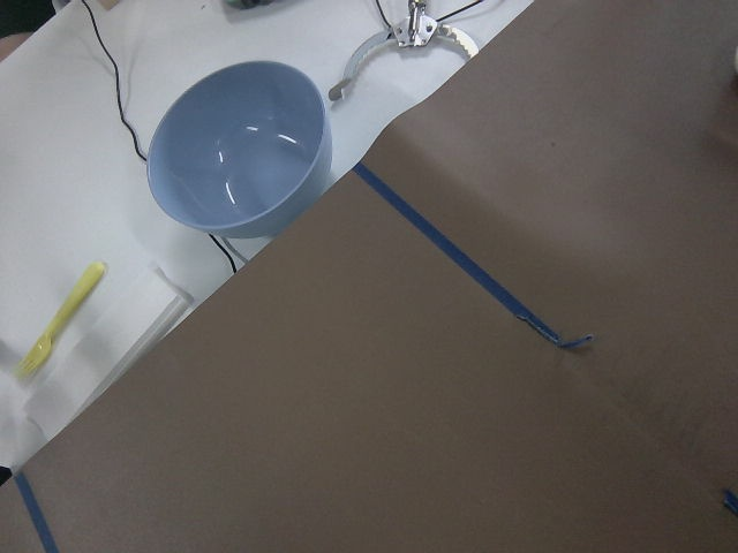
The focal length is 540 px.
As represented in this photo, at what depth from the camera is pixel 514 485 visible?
0.356 metres

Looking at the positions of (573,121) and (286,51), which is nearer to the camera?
(573,121)

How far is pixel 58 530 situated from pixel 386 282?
1.104 feet

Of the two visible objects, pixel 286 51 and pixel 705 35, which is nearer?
pixel 705 35

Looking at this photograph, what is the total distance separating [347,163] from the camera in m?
0.599

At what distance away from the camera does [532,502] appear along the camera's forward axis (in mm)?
350

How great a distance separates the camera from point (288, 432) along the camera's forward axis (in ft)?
1.347

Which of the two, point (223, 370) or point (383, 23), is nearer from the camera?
point (223, 370)

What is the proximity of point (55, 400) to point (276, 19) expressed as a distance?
54.4 cm

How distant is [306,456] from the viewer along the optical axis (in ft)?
1.314

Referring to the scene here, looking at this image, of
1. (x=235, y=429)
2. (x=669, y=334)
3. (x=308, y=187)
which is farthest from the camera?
(x=308, y=187)

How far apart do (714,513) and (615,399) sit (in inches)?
3.29

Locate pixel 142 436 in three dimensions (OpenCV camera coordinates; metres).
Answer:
(-0.188, 0.130, 0.444)

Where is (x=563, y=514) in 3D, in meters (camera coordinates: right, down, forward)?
(0.124, 0.150, 0.343)

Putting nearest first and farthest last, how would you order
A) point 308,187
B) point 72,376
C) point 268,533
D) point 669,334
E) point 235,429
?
point 669,334, point 268,533, point 235,429, point 308,187, point 72,376

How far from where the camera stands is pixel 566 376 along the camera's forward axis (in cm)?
37.0

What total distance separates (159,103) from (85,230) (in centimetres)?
19.7

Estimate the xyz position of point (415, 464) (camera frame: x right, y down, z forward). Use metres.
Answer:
(0.032, 0.130, 0.377)

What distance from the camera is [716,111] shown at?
1.328 ft

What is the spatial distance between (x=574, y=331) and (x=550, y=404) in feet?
0.180

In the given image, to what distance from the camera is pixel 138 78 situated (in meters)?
0.752

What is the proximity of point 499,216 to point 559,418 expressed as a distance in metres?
0.159

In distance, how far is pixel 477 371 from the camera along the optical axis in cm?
38.7
